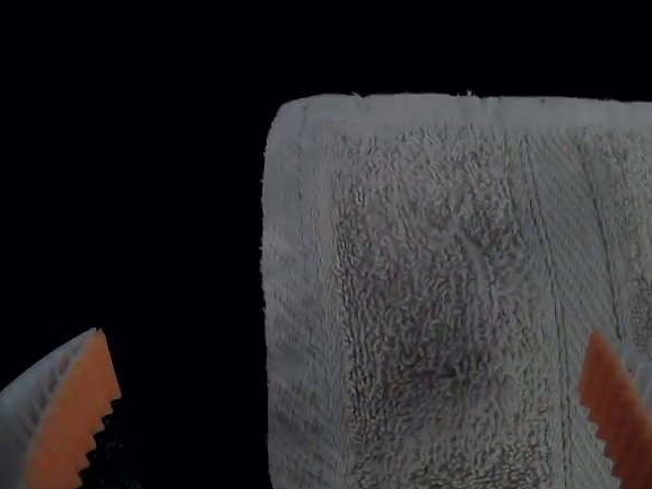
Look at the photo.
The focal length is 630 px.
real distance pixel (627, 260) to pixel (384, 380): 0.071 m
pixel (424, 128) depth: 0.156 m
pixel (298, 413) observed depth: 0.139 m
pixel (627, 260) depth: 0.147 m
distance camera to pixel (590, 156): 0.155 m
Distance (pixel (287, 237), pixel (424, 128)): 0.045 m
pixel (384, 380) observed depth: 0.142 m
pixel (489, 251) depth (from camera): 0.147 m
